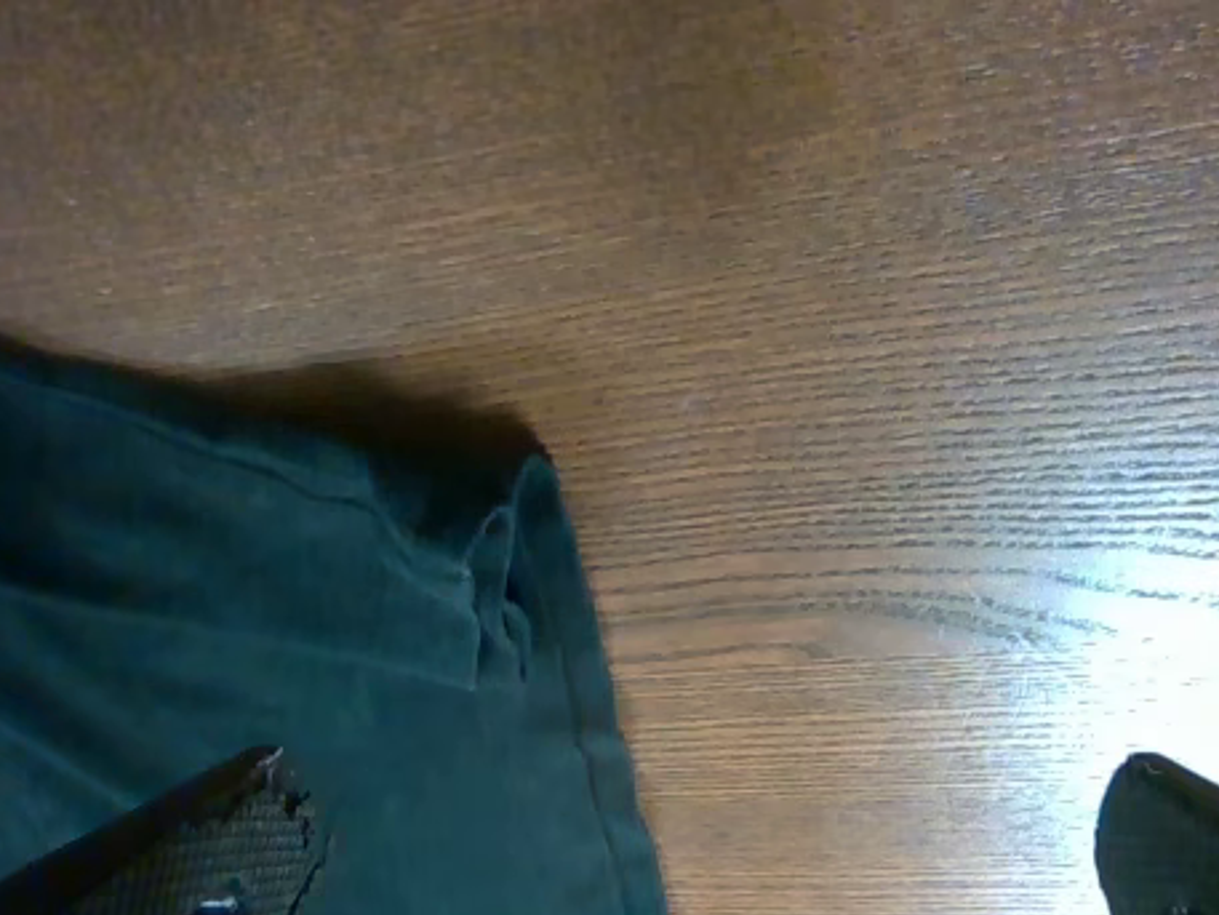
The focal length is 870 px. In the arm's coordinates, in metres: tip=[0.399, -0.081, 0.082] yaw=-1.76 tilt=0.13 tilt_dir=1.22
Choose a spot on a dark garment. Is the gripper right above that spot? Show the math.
Dark garment: pixel (172, 585)
Where the gripper would land: (760, 473)
Error right in the picture ≈ -0.142 m
Error up in the picture ≈ -0.038 m
Picture right, in the arm's axes = (cos(yaw), sin(yaw)) = (cos(-1.76), sin(-1.76)) = (-0.188, -0.982)
Picture up, in the arm's axes = (-sin(yaw), cos(yaw)) = (0.982, -0.188)
Move = error right × picture right + error up × picture up = -0.142 × (-0.188, -0.982) + (-0.038) × (0.982, -0.188) = (-0.011, 0.147) m
Goal = tip + move = (0.399, -0.081) + (-0.011, 0.147) = (0.388, 0.066) m
Distance to move = √((-0.011)² + 0.147²) = 0.147 m
Lined up (within 0.02 m)? 0.147 ≥ 0.02, so no
